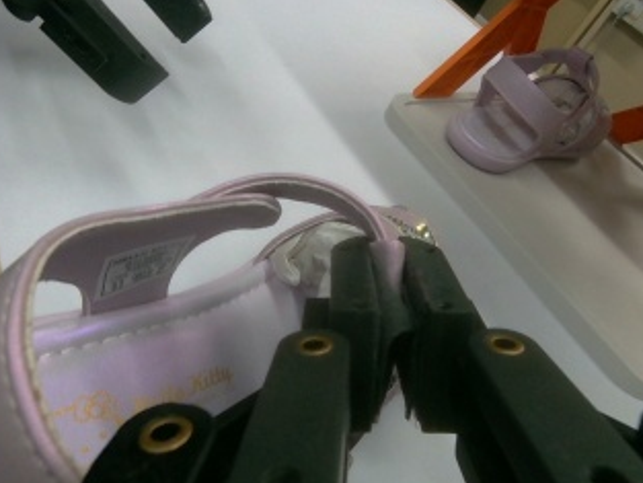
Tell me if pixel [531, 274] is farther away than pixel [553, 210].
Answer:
No
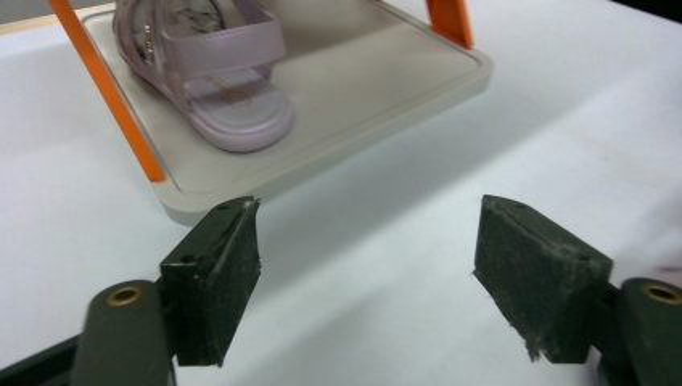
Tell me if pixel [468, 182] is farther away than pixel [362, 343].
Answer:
Yes
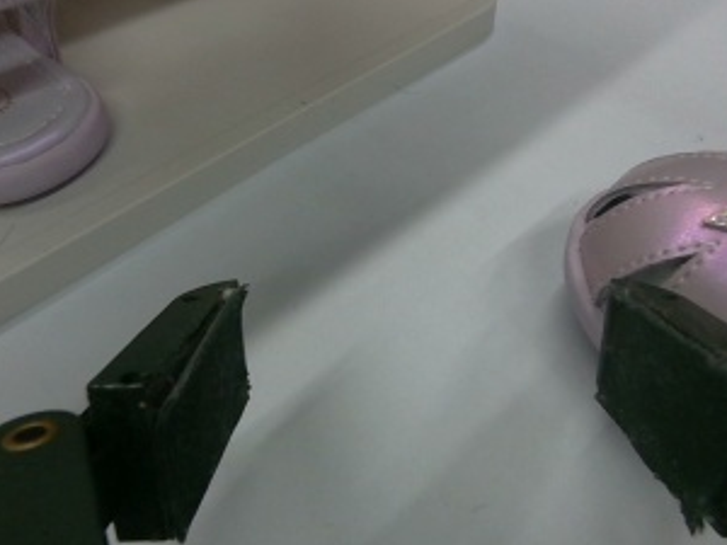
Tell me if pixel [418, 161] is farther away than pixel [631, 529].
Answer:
Yes
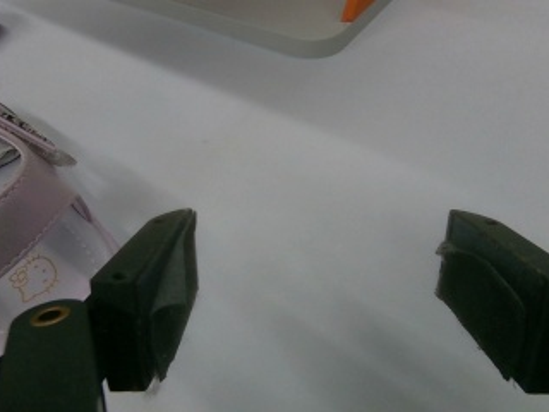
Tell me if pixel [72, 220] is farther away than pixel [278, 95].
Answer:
No
